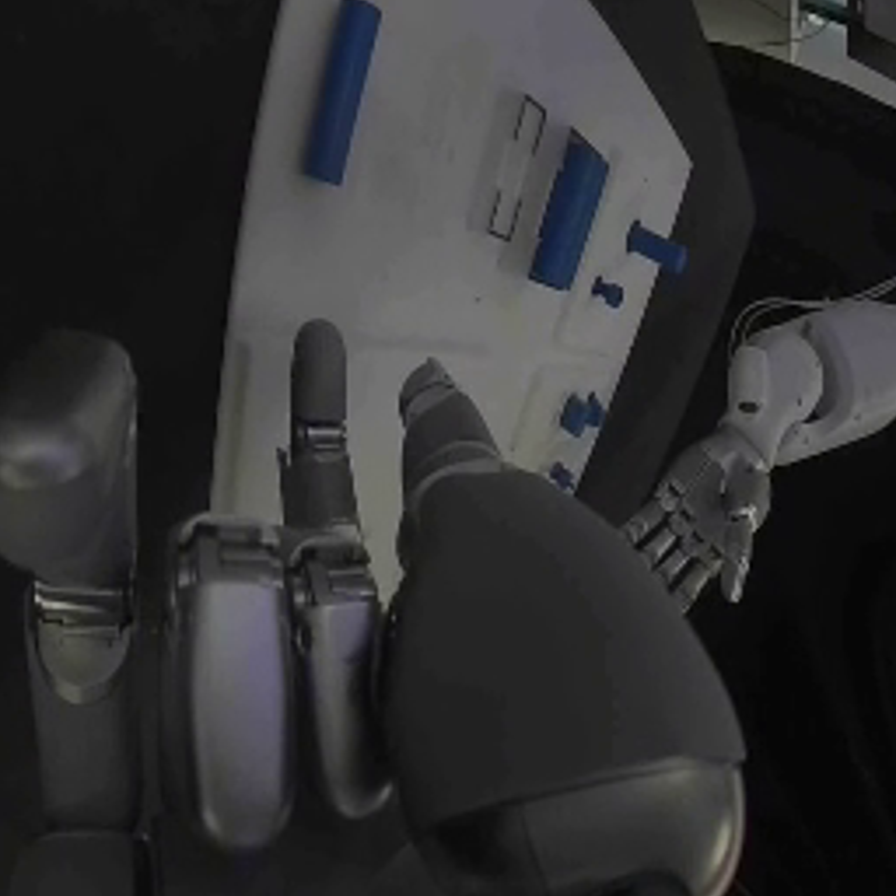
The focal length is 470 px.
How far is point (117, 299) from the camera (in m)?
0.135
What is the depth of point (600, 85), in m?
0.224
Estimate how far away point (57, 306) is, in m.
0.124
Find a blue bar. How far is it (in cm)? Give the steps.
Location: (358, 26)
Endpoints: (319, 181), (362, 1)
Size in pixels = sqrt((362 - 319)^2 + (181 - 1)^2) = 185 px
Actual size ≈ 5.2 cm
Depth = focal length * actual size / size in pixels = 470 * 5.2 / 185 = 13.2 cm
